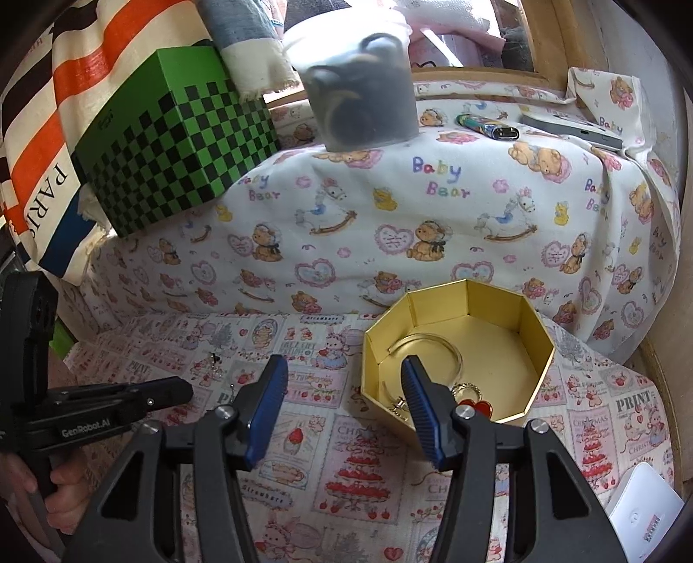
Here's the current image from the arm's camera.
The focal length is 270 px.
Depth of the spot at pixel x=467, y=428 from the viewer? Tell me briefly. Approximately 6.7cm.
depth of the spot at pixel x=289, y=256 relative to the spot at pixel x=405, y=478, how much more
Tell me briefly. It's 9.0cm farther away.
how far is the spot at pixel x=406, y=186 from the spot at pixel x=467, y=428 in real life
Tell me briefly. They're about 14.0cm apart.
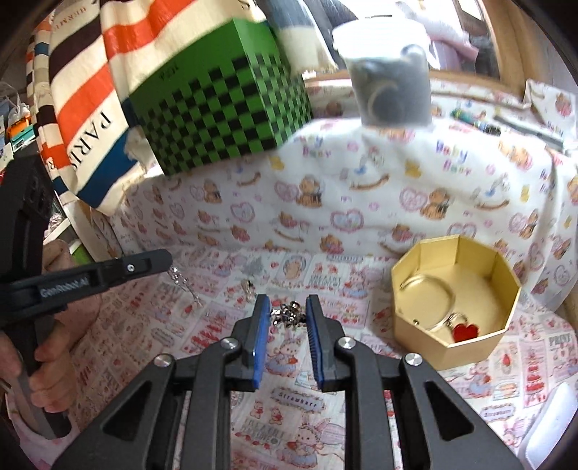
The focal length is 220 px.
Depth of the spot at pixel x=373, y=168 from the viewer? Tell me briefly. Approximately 18.3cm.
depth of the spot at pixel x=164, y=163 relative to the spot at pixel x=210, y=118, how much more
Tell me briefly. It's 6.1cm farther away.
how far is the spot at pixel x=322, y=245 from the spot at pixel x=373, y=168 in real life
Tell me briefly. They're about 11.5cm apart.
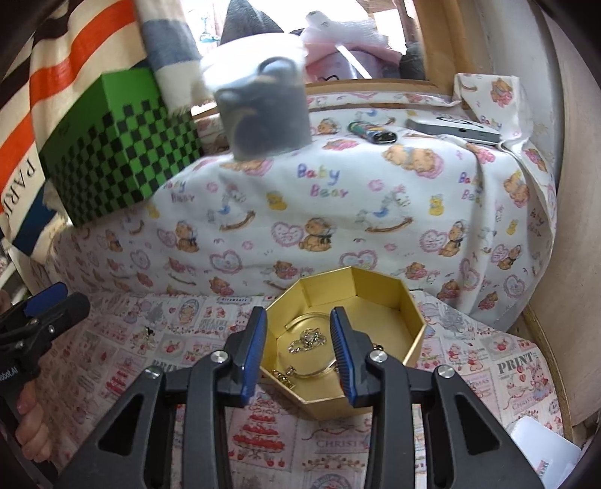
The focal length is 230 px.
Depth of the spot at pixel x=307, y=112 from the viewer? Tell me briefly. Approximately 17.5cm.
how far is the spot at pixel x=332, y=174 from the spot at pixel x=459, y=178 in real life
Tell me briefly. They're about 10.6cm apart.
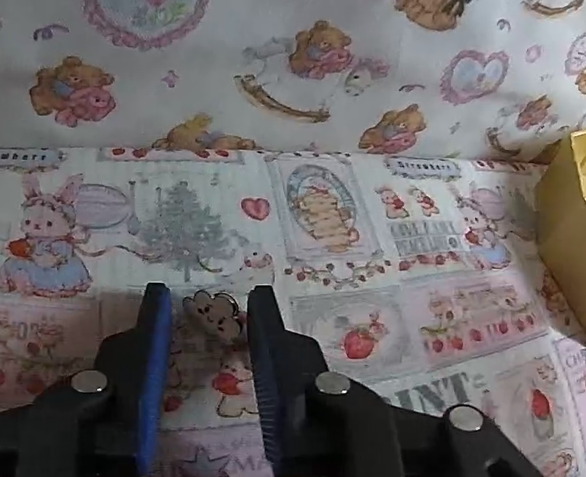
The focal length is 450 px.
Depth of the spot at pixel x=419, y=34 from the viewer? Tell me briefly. Approximately 14.3cm.
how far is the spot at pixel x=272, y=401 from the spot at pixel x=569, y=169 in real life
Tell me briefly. They're about 18.8cm apart.
